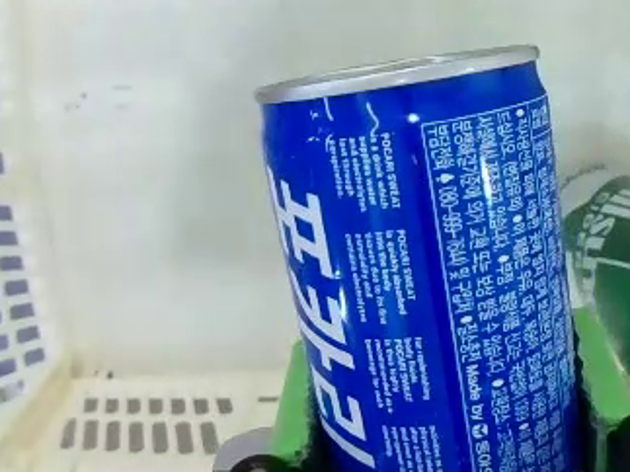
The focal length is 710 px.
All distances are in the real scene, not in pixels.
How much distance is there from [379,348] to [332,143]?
32 millimetres

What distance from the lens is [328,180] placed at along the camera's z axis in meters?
0.10

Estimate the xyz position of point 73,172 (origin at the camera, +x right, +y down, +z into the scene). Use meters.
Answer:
(-0.116, -0.028, 0.324)

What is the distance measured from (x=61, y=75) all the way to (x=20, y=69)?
0.02m

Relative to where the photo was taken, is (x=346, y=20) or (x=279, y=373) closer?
(x=346, y=20)

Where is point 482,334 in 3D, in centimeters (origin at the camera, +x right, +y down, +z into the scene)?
(2.5, 1.5, 10.5)

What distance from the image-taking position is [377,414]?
0.11 m

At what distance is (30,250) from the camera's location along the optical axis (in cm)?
32.3

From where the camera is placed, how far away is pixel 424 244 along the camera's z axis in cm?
10.2

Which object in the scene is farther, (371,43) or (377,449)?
(371,43)

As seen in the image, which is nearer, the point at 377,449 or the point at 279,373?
the point at 377,449

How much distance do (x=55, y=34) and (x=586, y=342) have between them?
0.27 meters

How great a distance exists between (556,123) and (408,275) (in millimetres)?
221

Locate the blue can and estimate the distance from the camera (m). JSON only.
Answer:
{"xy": [433, 330], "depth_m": 0.105}

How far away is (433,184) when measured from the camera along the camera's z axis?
0.326ft

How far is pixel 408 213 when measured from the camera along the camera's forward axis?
0.330ft

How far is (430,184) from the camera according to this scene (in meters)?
0.10

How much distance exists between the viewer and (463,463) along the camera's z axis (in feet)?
0.36
